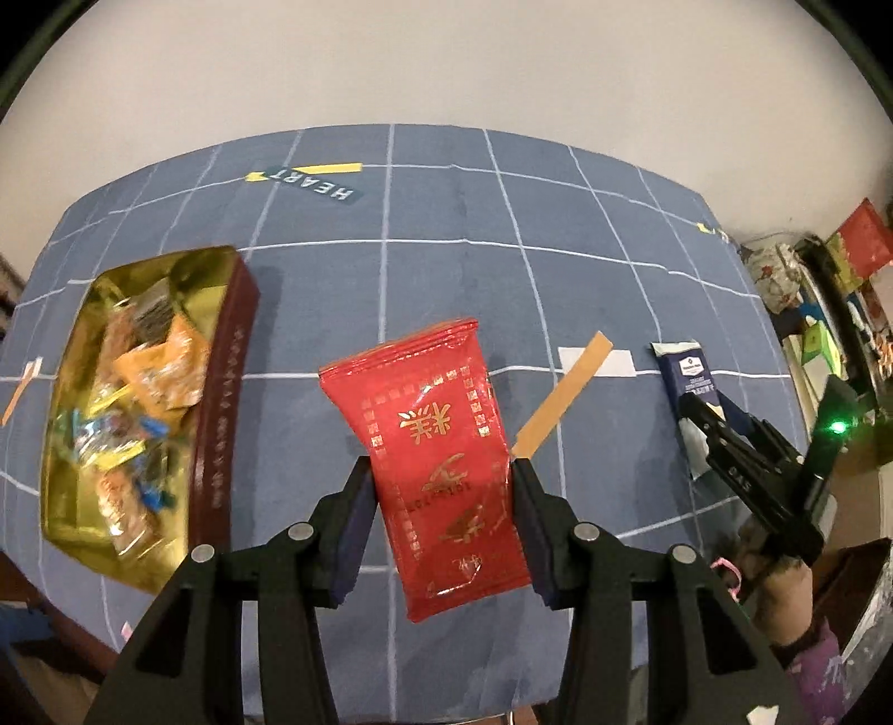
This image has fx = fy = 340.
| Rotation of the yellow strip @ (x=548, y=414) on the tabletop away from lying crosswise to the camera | 47 deg |
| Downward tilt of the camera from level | 64 deg |
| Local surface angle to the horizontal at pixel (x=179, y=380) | 53 deg |
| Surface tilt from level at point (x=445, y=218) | 0 deg |
